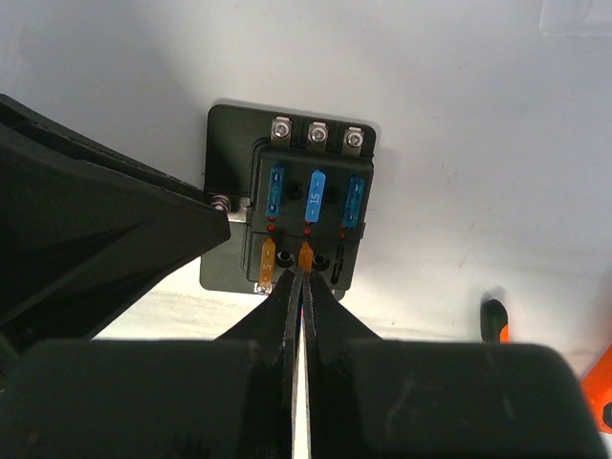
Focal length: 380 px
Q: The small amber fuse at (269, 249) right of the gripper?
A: no
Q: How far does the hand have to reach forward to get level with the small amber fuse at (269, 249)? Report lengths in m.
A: I'd say 0.011 metres.
